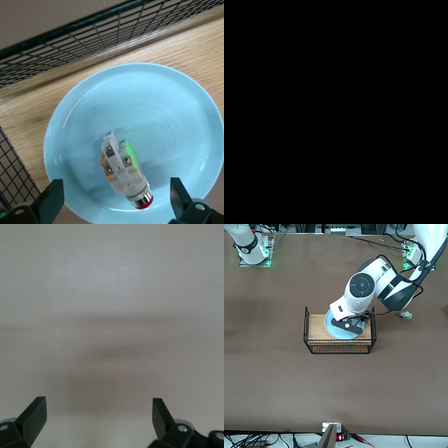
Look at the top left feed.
**Question:** If I wanted my jaws lined up with the red button at [123, 170], how far would I slide sideways?
**Answer:** right by 5 mm

**Question:** how far should the hand go to the side and up or down to be in front of the plate at [164, 117]
A: right by 49 mm, up by 56 mm B: right by 49 mm, down by 56 mm C: left by 49 mm, up by 56 mm D: left by 49 mm, down by 56 mm
**Answer:** A: right by 49 mm, up by 56 mm

**Question:** So how far away from us is the red button at [123, 170] in this picture?
A: 590 mm B: 1118 mm C: 312 mm D: 164 mm
**Answer:** D: 164 mm

**Question:** How far is the red button at [123, 170] displaced vertically from the end effector's aim, in the end effector frame?
**Answer:** up by 11 mm

